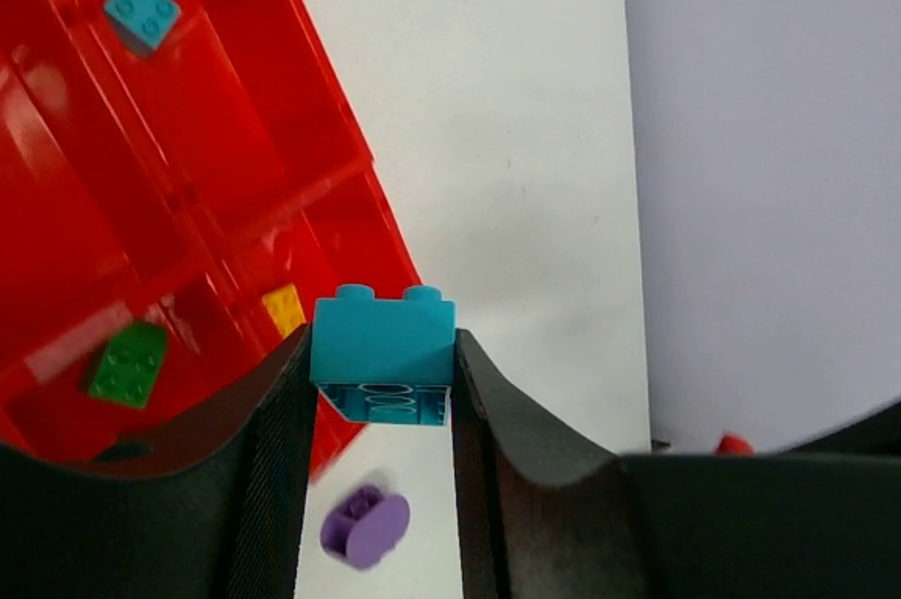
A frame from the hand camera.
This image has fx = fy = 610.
Query: In the OpenGL convention, where the camera looks down the negative z axis, which object has the more negative z value, the teal lego at [381, 353] or the purple lego at [364, 528]?
Result: the purple lego
Query: In pixel coordinates where y counts downward from the top row, which of the purple lego at [364, 528] or the teal lego at [381, 353] has the smaller y value?
Result: the teal lego
